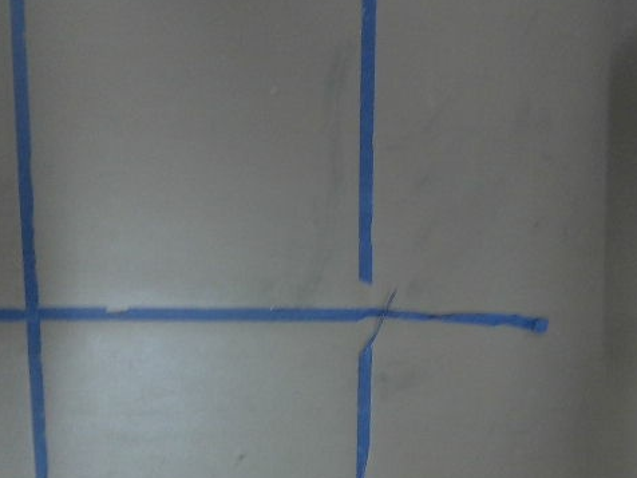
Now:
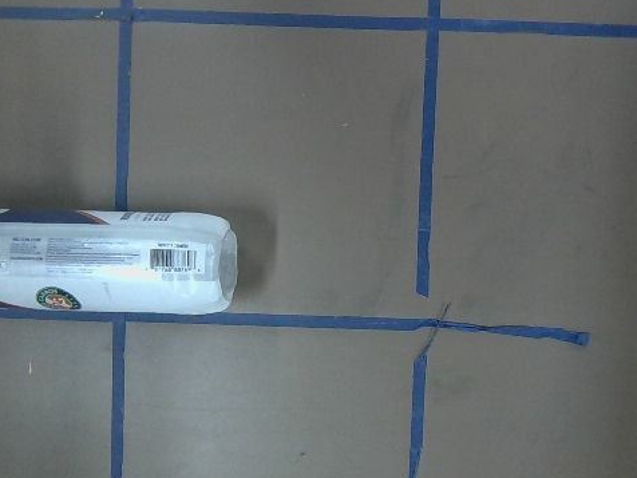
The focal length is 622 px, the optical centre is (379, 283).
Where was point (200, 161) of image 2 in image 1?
[109, 138]
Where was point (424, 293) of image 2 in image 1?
[368, 280]
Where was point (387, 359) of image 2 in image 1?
[329, 353]
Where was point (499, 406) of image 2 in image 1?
[453, 399]
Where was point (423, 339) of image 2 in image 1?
[368, 330]
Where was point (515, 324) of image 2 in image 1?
[469, 311]
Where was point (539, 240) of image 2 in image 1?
[494, 218]
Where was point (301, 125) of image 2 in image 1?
[223, 93]
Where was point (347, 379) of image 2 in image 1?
[286, 375]
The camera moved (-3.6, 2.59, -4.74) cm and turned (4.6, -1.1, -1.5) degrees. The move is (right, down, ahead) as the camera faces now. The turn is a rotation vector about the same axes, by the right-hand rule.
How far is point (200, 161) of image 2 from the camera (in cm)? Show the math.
Match in image 1: (109, 138)
Lens distortion: small
Without the rotation = (109, 138) rotated by (-4.6, 1.1, 1.5) degrees = (130, 184)
Shift in x = 130 − 200 = -70 px
Pixels from centre = 130 − 379 = -249 px
Depth = (focal length × move right − pixels from centre × move ahead) ÷ shift = (622 × (-3.6) − (-249) × (-4.74)) ÷ (-70) = (-2239.2 − 1180.26) ÷ (-70) = -3419.46 ÷ (-70) = 48.8 cm
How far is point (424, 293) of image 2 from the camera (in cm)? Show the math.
Match in image 1: (368, 280)
Lens distortion: small
Without the rotation = (368, 280) rotated by (-4.6, 1.1, 1.5) degrees = (379, 330)
Shift in x = 379 − 424 = -45 px
Pixels from centre = 379 − 379 = 0 px
Depth = (focal length × move right − pixels from centre × move ahead) ÷ shift = (622 × (-3.6) − 0 × (-4.74)) ÷ (-45) = (-2239.2 − 0) ÷ (-45) = -2239.2 ÷ (-45) = 49.8 cm
